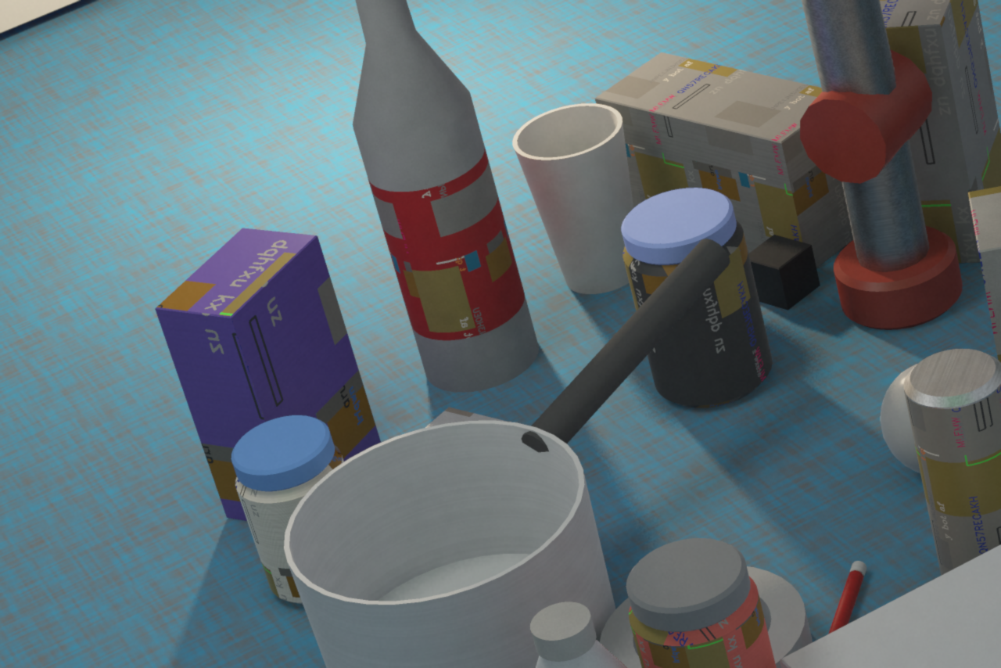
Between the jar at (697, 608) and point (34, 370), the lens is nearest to the jar at (697, 608).
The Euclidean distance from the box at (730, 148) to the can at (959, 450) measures 0.43 m.
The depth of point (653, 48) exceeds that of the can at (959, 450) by 0.72 m.
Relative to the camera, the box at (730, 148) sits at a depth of 1.97 m.
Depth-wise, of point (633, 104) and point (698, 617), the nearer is point (698, 617).
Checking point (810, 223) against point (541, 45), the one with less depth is point (810, 223).
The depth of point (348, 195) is 2.23 m.
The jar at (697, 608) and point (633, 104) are 0.61 m apart.
